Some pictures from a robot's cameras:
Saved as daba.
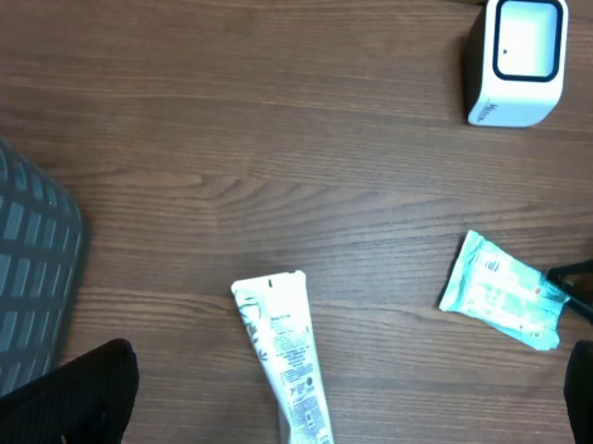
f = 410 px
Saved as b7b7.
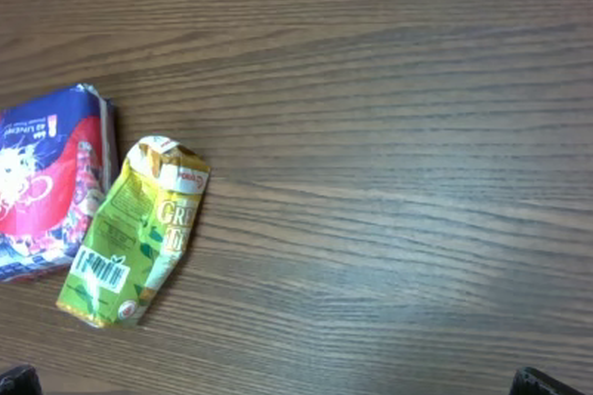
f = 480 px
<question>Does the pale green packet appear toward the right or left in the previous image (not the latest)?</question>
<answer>Right.</answer>
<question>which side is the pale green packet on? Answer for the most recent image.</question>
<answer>Left.</answer>
